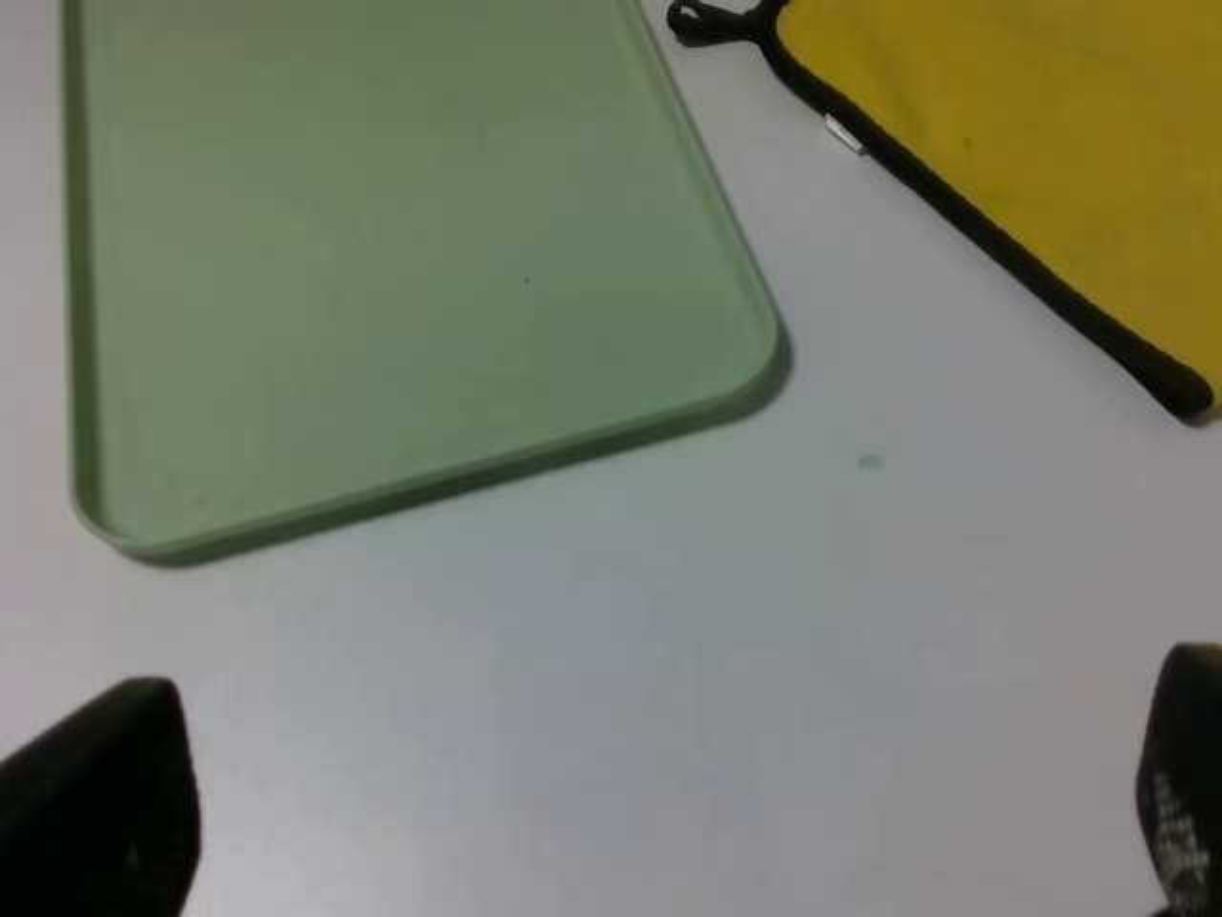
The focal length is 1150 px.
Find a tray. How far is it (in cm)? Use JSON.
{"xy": [382, 249], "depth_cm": 48.3}
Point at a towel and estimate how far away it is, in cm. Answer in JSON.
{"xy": [1032, 136], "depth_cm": 48.6}
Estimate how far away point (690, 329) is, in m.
0.454
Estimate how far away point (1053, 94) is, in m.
0.497
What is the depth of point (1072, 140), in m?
0.483
